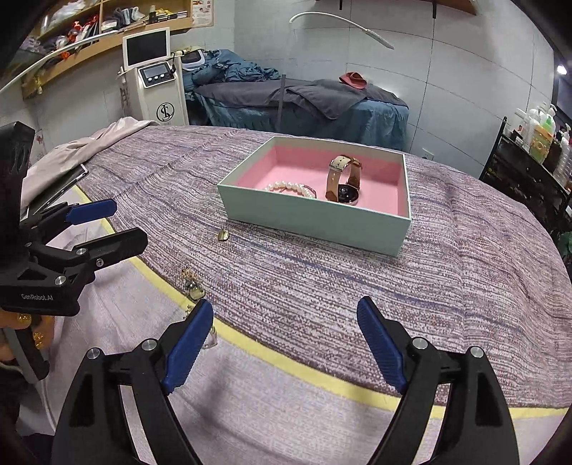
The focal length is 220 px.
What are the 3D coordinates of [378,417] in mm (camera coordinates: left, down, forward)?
(-60, 114, 98)

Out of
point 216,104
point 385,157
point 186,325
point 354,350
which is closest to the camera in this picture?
point 186,325

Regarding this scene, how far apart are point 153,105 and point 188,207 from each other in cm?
129.9

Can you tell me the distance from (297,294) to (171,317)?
112 mm

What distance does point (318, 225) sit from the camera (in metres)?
0.208

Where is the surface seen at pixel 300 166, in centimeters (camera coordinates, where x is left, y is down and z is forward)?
(-2.3, -11.5, 32.8)

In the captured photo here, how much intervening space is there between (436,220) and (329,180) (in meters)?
0.141

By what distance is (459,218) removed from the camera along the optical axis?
0.721 feet

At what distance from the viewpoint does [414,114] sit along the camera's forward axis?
96.1cm

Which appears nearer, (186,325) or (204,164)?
(186,325)

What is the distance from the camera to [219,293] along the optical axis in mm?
182

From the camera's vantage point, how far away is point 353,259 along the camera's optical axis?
19.9 centimetres

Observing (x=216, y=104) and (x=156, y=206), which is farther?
(x=216, y=104)

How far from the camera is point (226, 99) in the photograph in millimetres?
1159

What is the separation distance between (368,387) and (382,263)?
0.115 m

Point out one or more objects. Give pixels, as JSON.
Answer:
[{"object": "pearl bracelet", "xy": [294, 187]}, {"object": "tan-strap watch", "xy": [343, 181]}, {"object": "pale fabric", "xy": [89, 143]}]

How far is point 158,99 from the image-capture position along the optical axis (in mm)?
1006

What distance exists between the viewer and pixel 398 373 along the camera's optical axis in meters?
0.059
